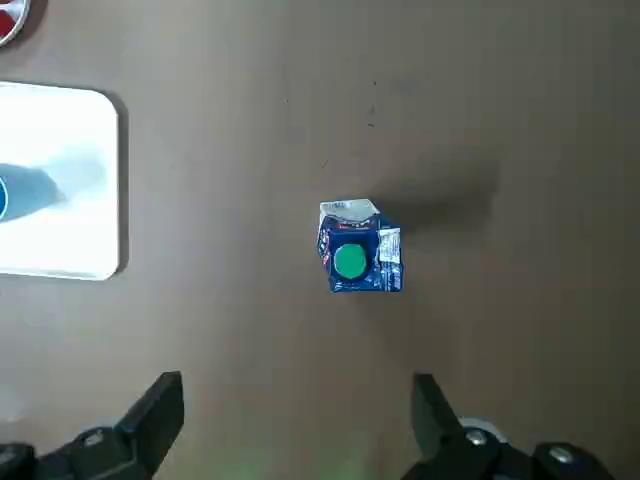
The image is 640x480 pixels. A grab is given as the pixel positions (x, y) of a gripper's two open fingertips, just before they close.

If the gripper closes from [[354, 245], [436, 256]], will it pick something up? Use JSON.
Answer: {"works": false, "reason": "finger_hits_object"}

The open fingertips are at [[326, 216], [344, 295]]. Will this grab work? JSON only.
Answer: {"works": true}

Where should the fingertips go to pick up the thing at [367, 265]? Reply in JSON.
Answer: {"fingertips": [[318, 258], [402, 249]]}

